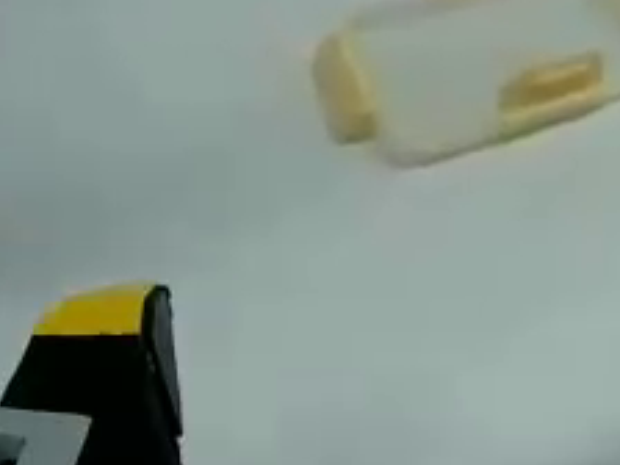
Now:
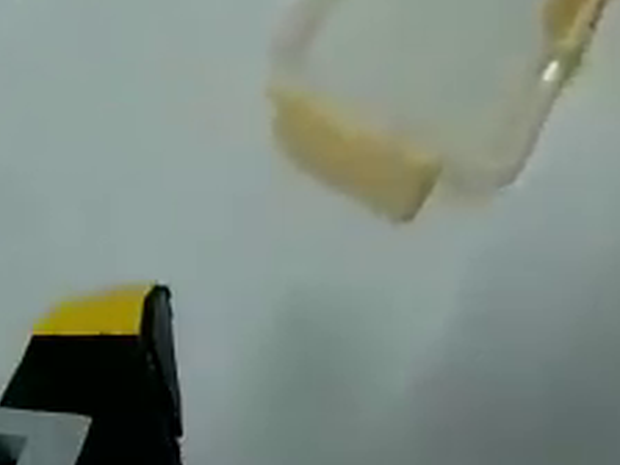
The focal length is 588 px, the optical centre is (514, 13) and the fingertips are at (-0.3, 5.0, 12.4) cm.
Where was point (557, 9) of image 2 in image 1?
[516, 91]
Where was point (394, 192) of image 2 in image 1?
[343, 121]
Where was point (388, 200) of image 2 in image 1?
[337, 124]
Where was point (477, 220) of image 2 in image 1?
[385, 175]
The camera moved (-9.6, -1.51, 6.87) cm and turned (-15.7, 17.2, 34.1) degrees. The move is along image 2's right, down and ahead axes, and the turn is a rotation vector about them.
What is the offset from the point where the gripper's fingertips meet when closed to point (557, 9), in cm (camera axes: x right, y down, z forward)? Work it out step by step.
In image 1: (516, 91)
Lens distortion: small
Corrected for the turn = (516, 91) rotated by (15.7, -17.2, -34.1) degrees = (342, -25)
Parallax in x = 342 - 557 = -215 px
Pixels from centre = 342 - 514 = -172 px
Depth = (focal length × move right - pixels from centre × move ahead) / parallax = (588 × (-9.6) - (-172) × 6.87) / (-215) = (-5644.8 - (-1181.64)) / (-215) = -4463.16 / (-215) = 20.8 cm
Right of the camera = (x - centre x) × depth / focal length = (557 - 514) × 20.8 / 588 = 1.5 cm
Down from the camera = (y - centre y) × depth / focal length = (9 - 13) × 20.8 / 588 = -0.1 cm
From the fingertips = (right, down, depth) - fingertips = (1.5, -0.1, 20.8) - (-0.3, 5.0, 12.4) = (1.8, -5.1, 8.4) cm
Between the fingers? no
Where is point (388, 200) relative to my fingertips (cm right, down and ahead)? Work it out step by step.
In image 1: (337, 124)
Lens distortion: small
Corrected for the turn = (337, 124) rotated by (15.7, -17.2, -34.1) degrees = (200, 115)
Parallax in x = 200 - 388 = -188 px
Pixels from centre = 200 - 514 = -314 px
Depth = (focal length × move right - pixels from centre × move ahead) / parallax = (588 × (-9.6) - (-314) × 6.87) / (-188) = (-5644.8 - (-2157.18)) / (-188) = -3487.62 / (-188) = 18.6 cm
Right of the camera ≈ -4.2 cm
Down from the camera ≈ 6.2 cm
From the fingertips = (right, down, depth) - fingertips = (-4.2, 6.2, 18.6) - (-0.3, 5.0, 12.4) = (-3.9, 1.2, 6.2) cm
Between the fingers? no
